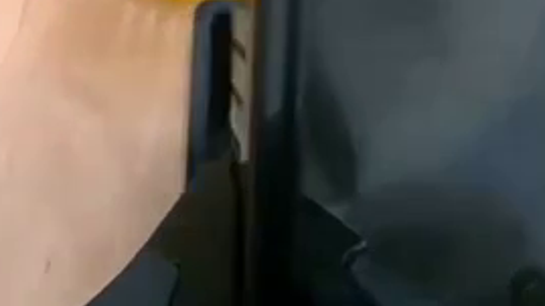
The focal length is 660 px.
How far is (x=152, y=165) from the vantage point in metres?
0.190

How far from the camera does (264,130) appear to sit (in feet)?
0.243

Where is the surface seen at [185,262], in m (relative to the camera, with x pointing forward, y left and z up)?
(0.071, 0.010, -0.012)

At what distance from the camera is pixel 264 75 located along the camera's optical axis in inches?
2.89

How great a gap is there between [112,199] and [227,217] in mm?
106

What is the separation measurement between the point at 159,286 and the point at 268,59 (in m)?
0.027

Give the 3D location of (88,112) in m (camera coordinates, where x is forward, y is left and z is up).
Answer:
(0.188, 0.054, 0.012)

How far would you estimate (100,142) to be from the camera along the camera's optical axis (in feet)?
0.611

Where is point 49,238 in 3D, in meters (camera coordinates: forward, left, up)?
(0.174, 0.060, -0.023)

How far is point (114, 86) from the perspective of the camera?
0.193 m

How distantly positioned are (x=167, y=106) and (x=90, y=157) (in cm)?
2.8

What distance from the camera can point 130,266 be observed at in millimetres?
71

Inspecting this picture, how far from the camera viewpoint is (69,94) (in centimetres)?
18.8

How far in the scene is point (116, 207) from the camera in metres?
0.182

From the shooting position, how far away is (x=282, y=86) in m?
0.074
